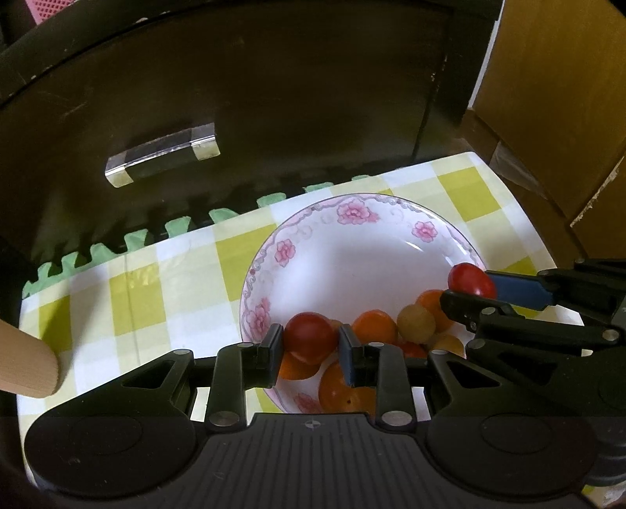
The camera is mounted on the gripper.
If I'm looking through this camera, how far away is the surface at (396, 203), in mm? 221 mm
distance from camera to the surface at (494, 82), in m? 0.554 m
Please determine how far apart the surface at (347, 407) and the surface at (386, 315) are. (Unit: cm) 6.5 cm
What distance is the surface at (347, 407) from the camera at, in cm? 15.0 cm
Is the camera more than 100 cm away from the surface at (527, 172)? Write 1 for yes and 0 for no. 0
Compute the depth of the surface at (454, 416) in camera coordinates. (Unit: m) 0.056 m
